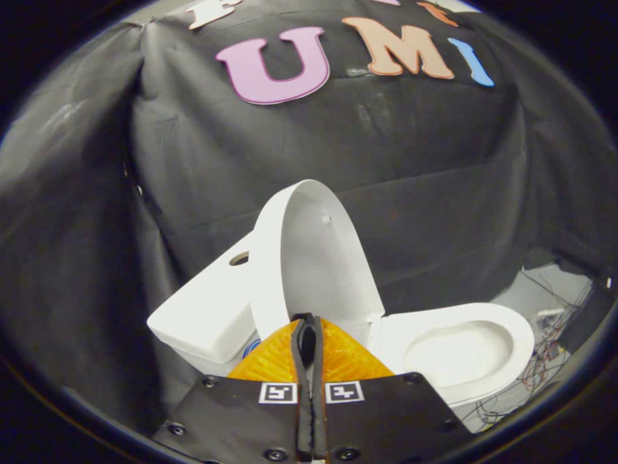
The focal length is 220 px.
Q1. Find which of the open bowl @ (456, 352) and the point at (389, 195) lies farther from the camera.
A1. The more distant is the point at (389, 195).

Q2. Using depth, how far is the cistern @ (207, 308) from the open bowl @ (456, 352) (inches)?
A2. ~22.0 in

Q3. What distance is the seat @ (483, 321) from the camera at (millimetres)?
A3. Maybe 349 mm.

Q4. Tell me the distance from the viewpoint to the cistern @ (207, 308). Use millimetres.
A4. It's 195 mm away.

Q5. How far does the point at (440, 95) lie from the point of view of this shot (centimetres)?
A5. The depth is 46.3 cm.

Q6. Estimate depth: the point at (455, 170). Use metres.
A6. Depth: 0.582 m.

